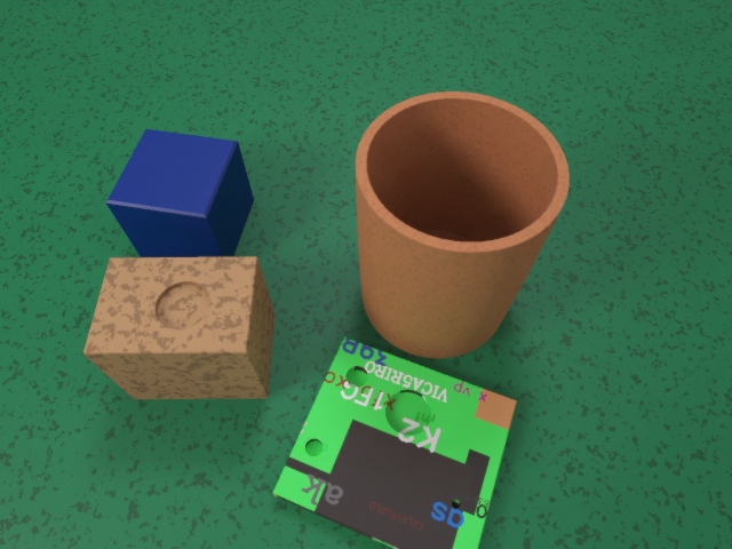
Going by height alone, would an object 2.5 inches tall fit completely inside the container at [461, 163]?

yes

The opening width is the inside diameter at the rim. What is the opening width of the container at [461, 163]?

3.2 inches

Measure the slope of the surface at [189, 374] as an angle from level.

90 degrees

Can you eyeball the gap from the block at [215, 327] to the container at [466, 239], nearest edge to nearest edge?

2.0 inches

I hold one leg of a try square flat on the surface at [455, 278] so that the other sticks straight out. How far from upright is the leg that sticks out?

90 degrees

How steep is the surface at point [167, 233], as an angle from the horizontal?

90 degrees

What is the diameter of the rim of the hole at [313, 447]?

0.3 inches

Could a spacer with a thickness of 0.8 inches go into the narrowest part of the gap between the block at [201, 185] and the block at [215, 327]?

yes

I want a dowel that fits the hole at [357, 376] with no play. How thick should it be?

0.5 inches

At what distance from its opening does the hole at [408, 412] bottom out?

0.2 inches

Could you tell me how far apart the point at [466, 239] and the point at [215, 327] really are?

6.4 inches

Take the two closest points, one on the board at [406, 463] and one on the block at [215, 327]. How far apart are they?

1.0 inches

